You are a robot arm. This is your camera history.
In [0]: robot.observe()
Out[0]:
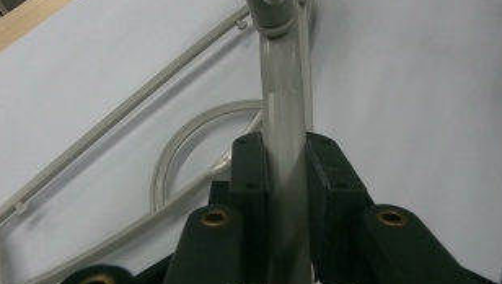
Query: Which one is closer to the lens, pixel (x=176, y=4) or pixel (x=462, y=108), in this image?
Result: Pixel (x=462, y=108).
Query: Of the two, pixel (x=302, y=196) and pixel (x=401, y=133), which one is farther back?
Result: Pixel (x=401, y=133).
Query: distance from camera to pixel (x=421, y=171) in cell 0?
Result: 9.5 inches.
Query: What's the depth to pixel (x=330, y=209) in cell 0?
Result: 2.9 inches.
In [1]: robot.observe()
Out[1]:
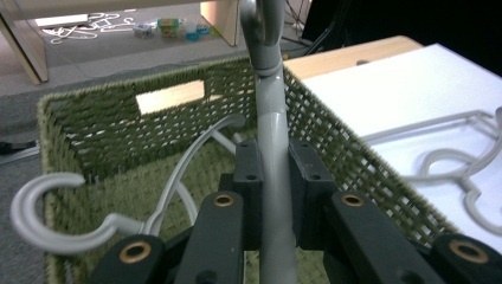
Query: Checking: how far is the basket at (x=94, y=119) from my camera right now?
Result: 10.5 inches.
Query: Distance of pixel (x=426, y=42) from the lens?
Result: 45.1 inches.
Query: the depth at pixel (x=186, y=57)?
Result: 66.4 inches.
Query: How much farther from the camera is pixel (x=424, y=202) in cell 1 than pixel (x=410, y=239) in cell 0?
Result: 5.6 inches.
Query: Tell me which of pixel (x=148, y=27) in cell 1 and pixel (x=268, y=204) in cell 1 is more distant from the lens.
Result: Pixel (x=148, y=27) in cell 1.
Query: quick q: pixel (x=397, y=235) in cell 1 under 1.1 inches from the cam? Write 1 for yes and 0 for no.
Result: 0
